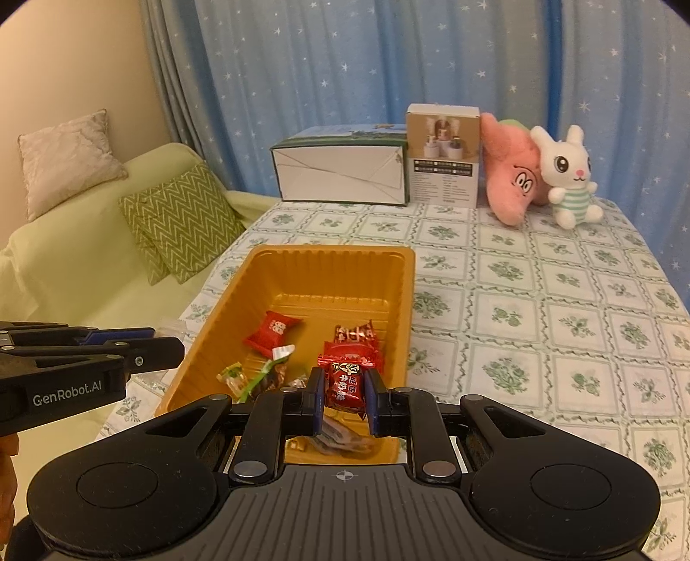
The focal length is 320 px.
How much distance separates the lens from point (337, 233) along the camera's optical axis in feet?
1.814

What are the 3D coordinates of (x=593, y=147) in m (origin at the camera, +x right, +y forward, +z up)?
(0.580, 0.519, 0.352)

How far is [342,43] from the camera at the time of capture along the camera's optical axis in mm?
709

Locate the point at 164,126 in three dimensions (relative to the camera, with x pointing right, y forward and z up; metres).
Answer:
(-0.916, 1.289, 0.879)

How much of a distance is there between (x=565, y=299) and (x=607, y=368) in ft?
0.396

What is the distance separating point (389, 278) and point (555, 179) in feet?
1.218

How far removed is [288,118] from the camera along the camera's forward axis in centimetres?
101.7

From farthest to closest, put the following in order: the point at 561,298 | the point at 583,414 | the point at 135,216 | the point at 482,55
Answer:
1. the point at 135,216
2. the point at 482,55
3. the point at 561,298
4. the point at 583,414

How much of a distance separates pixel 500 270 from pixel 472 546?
44.7 centimetres

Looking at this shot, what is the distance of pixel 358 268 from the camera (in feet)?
1.332

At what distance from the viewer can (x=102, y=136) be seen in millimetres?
961

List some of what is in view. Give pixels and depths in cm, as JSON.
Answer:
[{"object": "red-wrapped candy", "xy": [343, 384], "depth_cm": 13.8}, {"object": "counter", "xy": [560, 302], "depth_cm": 36.7}, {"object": "red square candy", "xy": [272, 333], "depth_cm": 36.6}]

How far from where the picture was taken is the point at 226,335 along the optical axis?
347mm

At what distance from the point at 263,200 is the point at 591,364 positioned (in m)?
1.178

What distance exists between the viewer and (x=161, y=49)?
0.957 metres

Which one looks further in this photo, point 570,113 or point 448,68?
point 448,68

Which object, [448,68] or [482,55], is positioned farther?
[448,68]

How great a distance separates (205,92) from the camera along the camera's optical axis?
43.26 inches
